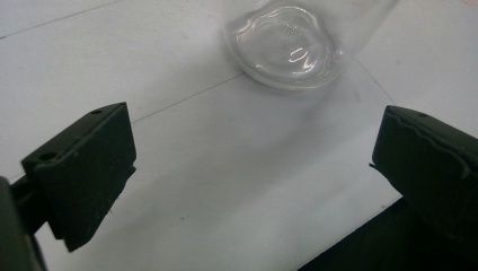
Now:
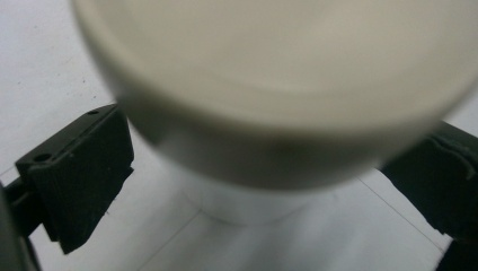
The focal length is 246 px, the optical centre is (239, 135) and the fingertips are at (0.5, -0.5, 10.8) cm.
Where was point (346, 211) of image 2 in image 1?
[365, 110]
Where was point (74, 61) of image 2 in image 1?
out of view
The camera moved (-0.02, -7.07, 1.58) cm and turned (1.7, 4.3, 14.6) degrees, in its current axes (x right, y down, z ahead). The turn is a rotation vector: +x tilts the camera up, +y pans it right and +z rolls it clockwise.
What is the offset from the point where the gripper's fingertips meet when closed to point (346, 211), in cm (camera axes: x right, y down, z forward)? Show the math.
Same point in image 1: (365, 110)
Lens distortion: small
With the camera's turn undone = (365, 110) rotated by (-1.7, -4.3, -14.6) degrees = (333, 91)
Shift in y = 91 - 211 = -120 px
Pixels from centre = 91 - 135 = -44 px
Depth = (focal length * move down - pixels from centre * move ahead) / shift = (246 * (-7.07) - (-44) * 1.58) / (-120) = (-1739.22 - (-69.52)) / (-120) = -1669.7 / (-120) = 13.9 cm
Right of the camera = (x - centre x) * depth / focal length = (346 - 239) * 13.9 / 246 = 6.0 cm
Down from the camera = (y - centre y) * depth / focal length = (211 - 135) * 13.9 / 246 = 4.3 cm
From the fingertips = (right, down, depth) - fingertips = (6.0, 4.3, 13.9) - (0.5, -0.5, 10.8) = (5.5, 4.8, 3.1) cm
Would the fingertips close on that exact spot? no
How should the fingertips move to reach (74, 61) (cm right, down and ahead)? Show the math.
Same point in image 1: out of view, so can't triangulate
Depth ~ 17.5 cm
Right of the camera = (x - centre x) * depth / focal length = (74 - 239) * 17.5 / 246 = -11.7 cm
Down from the camera = (y - centre y) * depth / focal length = (61 - 135) * 17.5 / 246 = -5.3 cm
From the fingertips = (right, down, depth) - fingertips = (-11.7, -5.3, 17.5) - (0.5, -0.5, 10.8) = (-12.2, -4.8, 6.7) cm
Would the fingertips close on that exact spot? no
